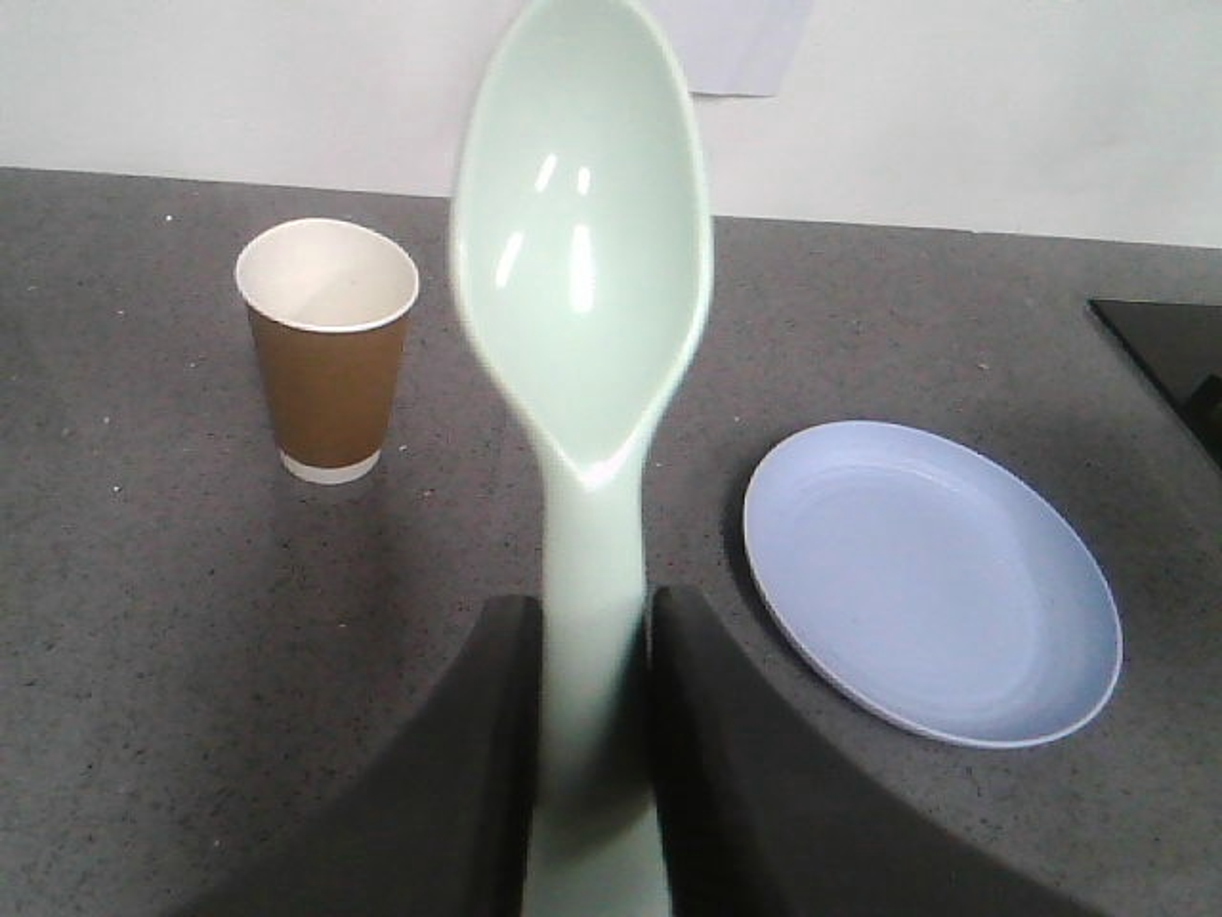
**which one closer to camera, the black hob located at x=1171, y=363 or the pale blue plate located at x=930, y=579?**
The pale blue plate

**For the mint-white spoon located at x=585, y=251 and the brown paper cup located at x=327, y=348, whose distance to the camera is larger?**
The brown paper cup

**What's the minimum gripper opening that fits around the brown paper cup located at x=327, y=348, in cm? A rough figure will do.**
Approx. 8 centimeters

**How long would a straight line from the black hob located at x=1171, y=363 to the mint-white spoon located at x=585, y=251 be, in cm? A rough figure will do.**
Approx. 81 centimeters

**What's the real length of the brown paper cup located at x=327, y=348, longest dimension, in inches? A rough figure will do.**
Approx. 6 inches

